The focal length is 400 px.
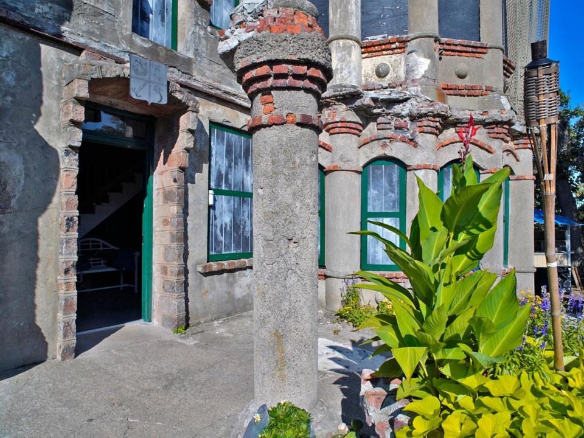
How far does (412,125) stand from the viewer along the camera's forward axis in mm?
7363

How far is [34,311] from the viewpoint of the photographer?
4.49 m

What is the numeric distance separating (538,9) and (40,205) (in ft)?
35.4

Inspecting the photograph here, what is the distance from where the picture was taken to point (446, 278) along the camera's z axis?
278 centimetres

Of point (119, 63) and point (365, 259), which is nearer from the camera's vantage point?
point (119, 63)

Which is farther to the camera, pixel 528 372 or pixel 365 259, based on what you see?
pixel 365 259

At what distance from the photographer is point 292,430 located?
8.02 ft

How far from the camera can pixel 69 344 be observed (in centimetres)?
465

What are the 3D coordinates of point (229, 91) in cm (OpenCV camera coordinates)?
(-105, -215, 679)

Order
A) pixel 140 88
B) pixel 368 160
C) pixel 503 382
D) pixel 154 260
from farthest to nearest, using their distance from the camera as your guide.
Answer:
pixel 368 160
pixel 154 260
pixel 140 88
pixel 503 382

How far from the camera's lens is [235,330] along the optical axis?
6082mm

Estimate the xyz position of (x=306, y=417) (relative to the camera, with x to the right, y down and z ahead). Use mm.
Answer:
(92, 1274, 2588)

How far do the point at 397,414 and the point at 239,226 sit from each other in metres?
5.01

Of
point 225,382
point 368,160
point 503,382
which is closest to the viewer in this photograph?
point 503,382

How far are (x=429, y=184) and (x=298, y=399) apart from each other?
5386 millimetres

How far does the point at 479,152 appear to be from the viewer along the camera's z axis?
7.87 m

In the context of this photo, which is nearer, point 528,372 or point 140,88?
point 528,372

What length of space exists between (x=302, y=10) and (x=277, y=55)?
0.42 m

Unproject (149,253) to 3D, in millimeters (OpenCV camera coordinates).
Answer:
(-2192, 530, 6207)

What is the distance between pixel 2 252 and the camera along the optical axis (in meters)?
4.23

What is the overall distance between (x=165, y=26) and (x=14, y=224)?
3.68 m

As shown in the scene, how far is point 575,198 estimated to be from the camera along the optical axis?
60.6 feet

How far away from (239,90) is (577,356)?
5.96m
